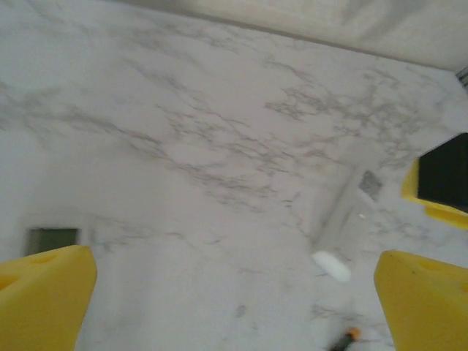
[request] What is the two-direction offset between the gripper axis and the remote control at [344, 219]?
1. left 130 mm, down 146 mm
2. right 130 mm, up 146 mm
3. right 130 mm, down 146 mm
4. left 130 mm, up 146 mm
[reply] 3.
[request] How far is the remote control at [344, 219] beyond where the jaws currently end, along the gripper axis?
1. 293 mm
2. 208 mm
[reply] 2.
